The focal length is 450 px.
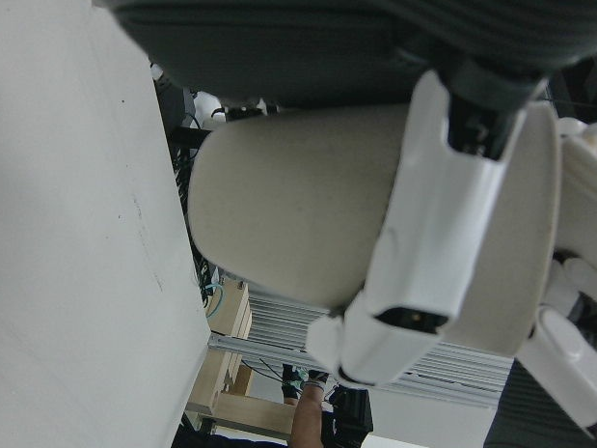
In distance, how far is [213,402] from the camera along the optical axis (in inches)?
51.14

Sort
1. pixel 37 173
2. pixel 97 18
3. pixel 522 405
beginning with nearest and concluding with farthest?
1. pixel 522 405
2. pixel 37 173
3. pixel 97 18

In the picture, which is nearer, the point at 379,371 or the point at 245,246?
the point at 379,371

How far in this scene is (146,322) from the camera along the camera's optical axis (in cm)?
77.9

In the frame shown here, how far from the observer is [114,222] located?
0.608 metres

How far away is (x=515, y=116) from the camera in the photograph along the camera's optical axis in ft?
0.231

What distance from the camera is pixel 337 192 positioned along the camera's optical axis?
10.7 centimetres

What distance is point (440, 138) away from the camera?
0.240 ft

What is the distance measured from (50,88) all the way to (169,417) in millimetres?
807

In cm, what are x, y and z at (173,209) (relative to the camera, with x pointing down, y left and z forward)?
(-2.7, 22.6, 80.4)

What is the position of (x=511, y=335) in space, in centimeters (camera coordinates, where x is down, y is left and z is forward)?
(2.5, -4.7, 9.9)

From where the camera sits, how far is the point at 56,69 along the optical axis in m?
0.442

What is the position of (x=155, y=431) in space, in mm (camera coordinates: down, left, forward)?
(430, 297, 928)

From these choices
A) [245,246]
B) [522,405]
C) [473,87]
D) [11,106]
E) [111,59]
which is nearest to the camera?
[473,87]

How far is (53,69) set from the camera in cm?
43.7

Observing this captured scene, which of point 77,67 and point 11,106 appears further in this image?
point 77,67

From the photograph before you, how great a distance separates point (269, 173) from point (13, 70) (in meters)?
0.385

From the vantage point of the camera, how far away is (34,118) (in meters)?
0.424

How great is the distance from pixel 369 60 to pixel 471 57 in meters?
0.021

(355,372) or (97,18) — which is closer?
(355,372)

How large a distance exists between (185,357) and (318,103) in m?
1.039

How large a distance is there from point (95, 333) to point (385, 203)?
0.613 m

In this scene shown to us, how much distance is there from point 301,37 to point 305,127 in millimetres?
38
